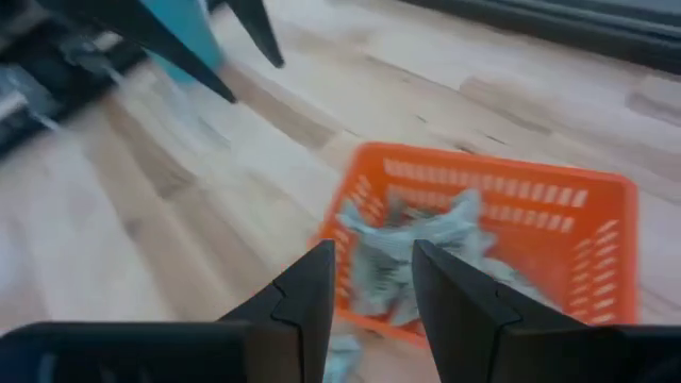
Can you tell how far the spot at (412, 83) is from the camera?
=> It's 33.8 cm away.
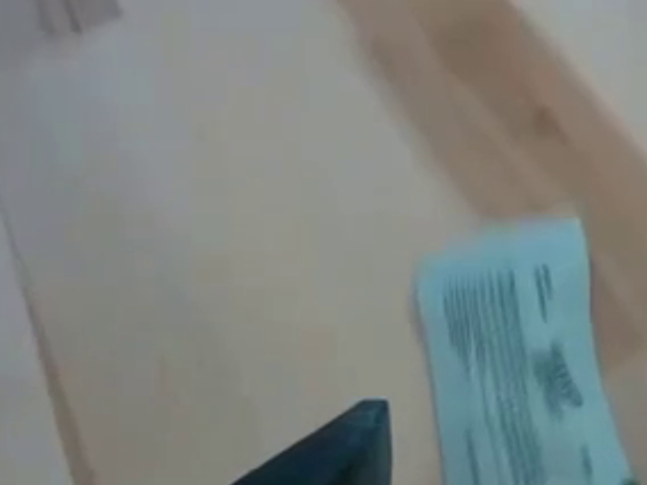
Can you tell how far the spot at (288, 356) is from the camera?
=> It's 15.3 cm away.
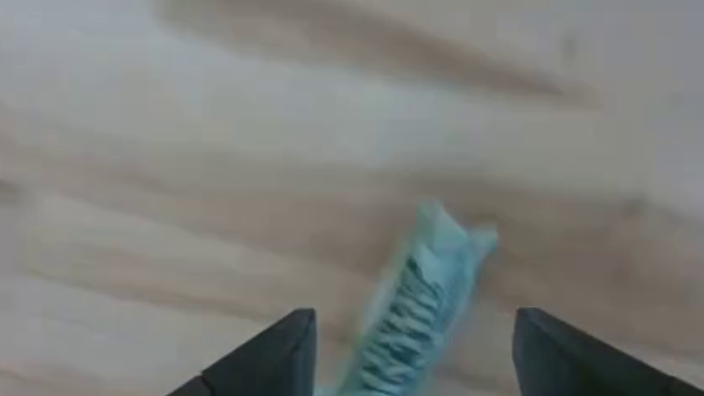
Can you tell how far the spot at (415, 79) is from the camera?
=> It's 12.6 cm away.
